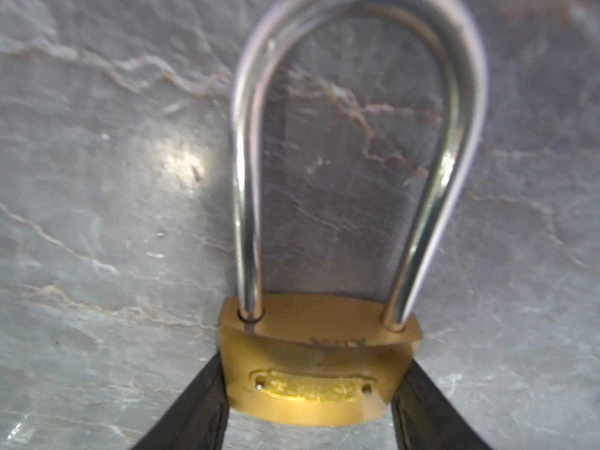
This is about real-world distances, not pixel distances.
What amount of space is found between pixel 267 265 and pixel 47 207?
0.06 m

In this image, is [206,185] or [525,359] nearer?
[206,185]

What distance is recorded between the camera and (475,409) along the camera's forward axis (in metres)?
0.12

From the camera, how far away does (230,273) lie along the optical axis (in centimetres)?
7.5

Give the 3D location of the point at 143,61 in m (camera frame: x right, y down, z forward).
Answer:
(-0.029, -0.028, 0.047)

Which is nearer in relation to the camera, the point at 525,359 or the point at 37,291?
the point at 37,291

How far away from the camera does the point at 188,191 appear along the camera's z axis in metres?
0.06

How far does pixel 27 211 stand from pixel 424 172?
3.84 inches

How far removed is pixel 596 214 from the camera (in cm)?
6.5

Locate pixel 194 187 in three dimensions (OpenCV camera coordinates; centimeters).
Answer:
(-2.5, -0.8, 6.1)

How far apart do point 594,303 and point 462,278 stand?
5.1 centimetres

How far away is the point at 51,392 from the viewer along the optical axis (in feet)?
0.36

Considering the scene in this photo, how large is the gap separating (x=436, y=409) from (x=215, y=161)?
3.15 inches

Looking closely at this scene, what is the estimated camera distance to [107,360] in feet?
0.32

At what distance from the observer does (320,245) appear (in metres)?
0.07

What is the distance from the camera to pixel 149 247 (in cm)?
7.0

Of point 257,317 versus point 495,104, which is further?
point 257,317
